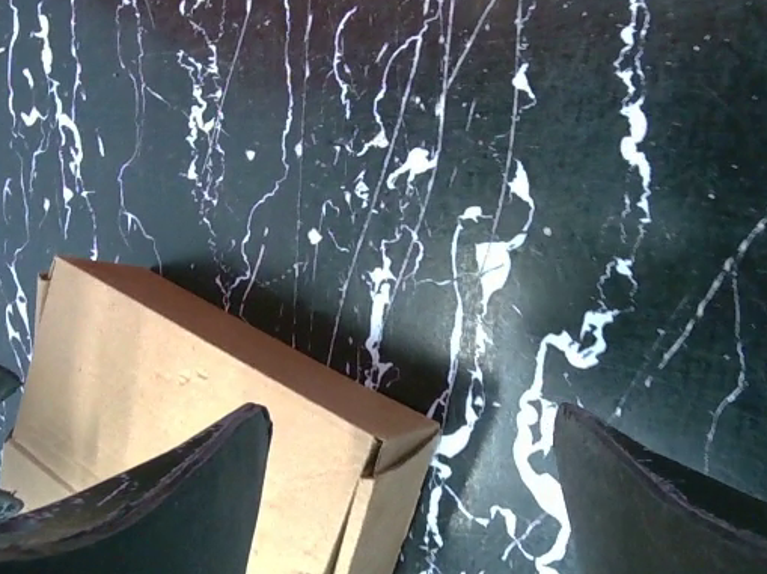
**Question:** does the cardboard at column 140, row 362 fall within 90 millimeters of gripper tips
**Answer:** no

